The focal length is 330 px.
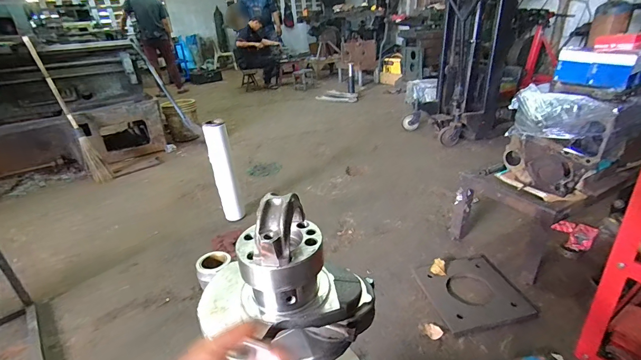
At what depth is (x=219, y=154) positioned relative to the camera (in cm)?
153.3

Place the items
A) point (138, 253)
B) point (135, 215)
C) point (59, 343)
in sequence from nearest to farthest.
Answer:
point (59, 343)
point (138, 253)
point (135, 215)

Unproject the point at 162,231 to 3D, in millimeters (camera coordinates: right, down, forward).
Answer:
(-795, 260, 1656)

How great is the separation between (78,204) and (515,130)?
2312 millimetres

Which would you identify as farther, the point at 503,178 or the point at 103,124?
the point at 103,124

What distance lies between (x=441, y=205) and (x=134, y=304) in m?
1.43

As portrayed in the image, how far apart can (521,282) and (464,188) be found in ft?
1.30

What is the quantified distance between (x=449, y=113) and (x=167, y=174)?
2138 millimetres

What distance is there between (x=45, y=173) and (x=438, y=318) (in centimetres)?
258.8

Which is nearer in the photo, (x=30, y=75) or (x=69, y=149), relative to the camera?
(x=30, y=75)

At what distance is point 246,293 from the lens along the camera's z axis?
31.4 cm

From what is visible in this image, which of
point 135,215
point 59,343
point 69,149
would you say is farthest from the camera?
point 69,149

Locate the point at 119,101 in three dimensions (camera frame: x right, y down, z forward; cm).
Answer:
(-147.2, -57.3, 239.9)

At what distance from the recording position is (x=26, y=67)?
2053 mm

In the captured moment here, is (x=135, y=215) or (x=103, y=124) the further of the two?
(x=103, y=124)

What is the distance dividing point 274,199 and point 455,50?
240.7 cm

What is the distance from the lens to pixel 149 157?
95.81 inches

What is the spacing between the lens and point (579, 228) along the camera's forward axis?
4.598 feet

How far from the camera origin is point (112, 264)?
145.4 centimetres

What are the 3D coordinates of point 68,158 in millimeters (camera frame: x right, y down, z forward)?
(-1775, -154, 2311)

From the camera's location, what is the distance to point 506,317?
1056 millimetres

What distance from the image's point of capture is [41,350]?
3.446 ft

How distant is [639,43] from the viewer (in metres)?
0.93
